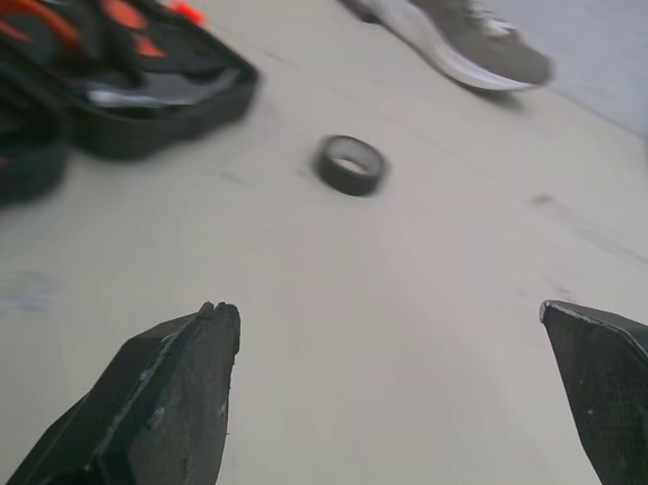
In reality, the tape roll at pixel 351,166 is 45 millimeters wide.
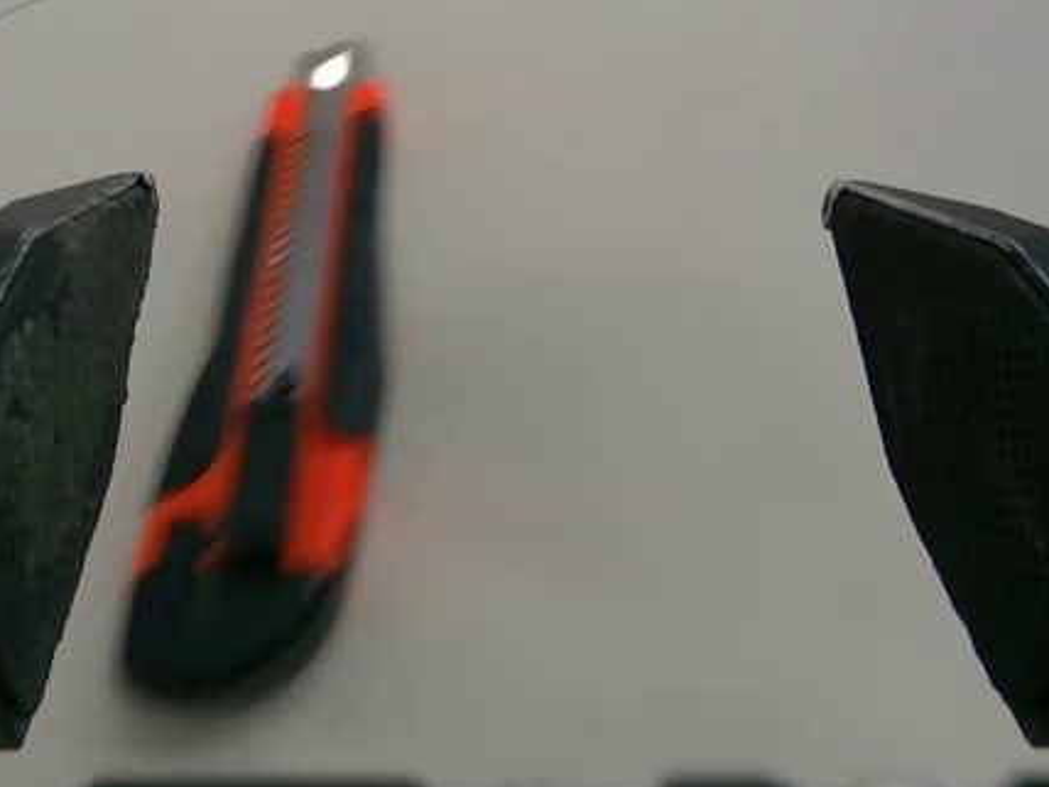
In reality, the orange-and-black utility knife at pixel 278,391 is 35 millimeters wide.
